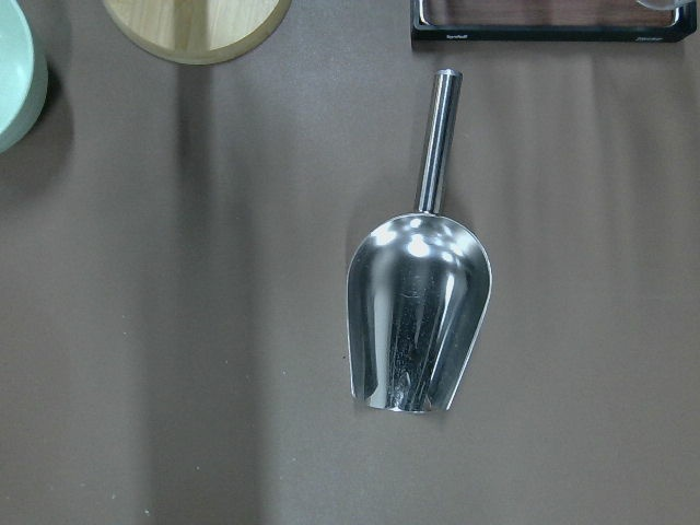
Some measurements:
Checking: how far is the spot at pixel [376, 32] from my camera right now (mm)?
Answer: 384
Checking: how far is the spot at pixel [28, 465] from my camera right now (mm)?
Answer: 368
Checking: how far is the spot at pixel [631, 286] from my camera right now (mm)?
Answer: 382
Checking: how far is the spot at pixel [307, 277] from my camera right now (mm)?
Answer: 377
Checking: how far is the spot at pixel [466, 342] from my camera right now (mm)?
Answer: 351
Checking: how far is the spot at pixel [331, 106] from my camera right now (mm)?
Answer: 381
